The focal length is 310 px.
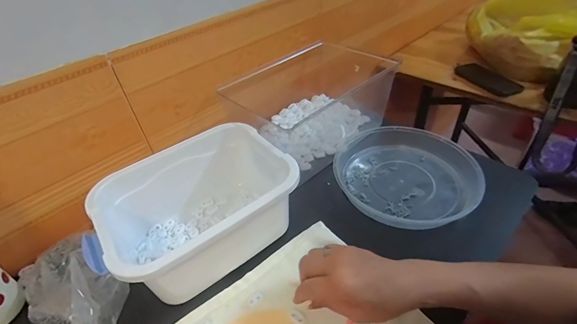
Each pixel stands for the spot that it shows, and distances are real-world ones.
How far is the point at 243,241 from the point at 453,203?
34.2 centimetres

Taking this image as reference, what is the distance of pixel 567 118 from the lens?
68.0cm

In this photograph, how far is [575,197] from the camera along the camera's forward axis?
56.10 inches

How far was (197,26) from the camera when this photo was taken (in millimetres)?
487

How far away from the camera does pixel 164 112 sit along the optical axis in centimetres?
53.6

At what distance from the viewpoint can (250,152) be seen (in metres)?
0.515

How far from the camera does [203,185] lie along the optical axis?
531 millimetres

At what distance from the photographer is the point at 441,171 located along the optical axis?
567 millimetres

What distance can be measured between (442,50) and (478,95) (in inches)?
10.94

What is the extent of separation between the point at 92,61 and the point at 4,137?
14.6cm

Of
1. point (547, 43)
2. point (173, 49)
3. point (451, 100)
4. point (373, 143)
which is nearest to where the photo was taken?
point (173, 49)

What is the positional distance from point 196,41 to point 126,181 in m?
0.245

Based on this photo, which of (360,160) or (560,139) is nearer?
(360,160)

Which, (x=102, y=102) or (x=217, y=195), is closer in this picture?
(x=102, y=102)

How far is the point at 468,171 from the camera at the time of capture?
1.734 feet

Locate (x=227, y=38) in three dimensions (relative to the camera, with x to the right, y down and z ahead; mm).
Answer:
(-103, -210, 524)

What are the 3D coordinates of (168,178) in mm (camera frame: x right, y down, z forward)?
(-195, 28, 499)

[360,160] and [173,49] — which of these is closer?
[173,49]

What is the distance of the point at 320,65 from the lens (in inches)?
30.34

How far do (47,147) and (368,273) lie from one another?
0.458 meters

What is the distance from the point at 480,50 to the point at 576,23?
0.717 feet

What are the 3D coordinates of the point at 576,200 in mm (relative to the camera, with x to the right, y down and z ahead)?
(1335, 180, 1426)

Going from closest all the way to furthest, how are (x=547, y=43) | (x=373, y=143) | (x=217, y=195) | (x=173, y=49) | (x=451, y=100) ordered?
(x=173, y=49)
(x=217, y=195)
(x=373, y=143)
(x=547, y=43)
(x=451, y=100)
